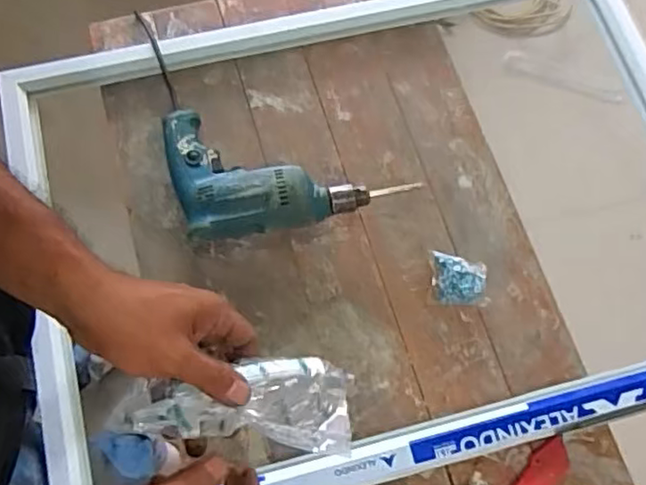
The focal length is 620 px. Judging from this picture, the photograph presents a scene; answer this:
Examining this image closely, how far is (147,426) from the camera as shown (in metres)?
0.426

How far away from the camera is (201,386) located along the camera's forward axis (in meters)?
0.420

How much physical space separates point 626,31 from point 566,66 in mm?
836

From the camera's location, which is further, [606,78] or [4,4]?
[4,4]

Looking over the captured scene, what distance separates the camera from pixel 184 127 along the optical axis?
2.437 ft

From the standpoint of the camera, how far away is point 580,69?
161.9cm

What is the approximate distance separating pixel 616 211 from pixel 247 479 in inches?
53.72

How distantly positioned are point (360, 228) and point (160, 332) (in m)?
0.411

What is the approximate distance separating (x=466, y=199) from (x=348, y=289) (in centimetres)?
19.0

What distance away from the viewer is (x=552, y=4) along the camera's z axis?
5.286 ft

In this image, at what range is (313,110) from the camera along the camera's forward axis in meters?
0.818

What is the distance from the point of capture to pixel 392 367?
0.723m

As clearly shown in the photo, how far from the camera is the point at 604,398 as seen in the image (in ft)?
2.275

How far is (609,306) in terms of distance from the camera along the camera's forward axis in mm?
1551

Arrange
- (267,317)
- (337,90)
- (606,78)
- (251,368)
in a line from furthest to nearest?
(606,78)
(337,90)
(267,317)
(251,368)

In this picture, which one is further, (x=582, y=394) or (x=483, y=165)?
(x=483, y=165)

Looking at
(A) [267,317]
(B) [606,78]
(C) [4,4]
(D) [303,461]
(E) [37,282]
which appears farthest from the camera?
(C) [4,4]

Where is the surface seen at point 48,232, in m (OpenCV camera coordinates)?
(-0.175, -0.007, 0.388)

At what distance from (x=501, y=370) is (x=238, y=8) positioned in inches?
23.31

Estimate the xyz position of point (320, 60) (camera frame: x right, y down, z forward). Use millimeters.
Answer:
(-4, -245, 830)

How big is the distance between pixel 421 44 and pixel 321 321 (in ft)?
1.296

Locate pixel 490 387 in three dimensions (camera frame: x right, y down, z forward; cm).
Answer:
(18.9, 16.4, 72.3)

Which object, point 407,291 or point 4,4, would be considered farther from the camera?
point 4,4
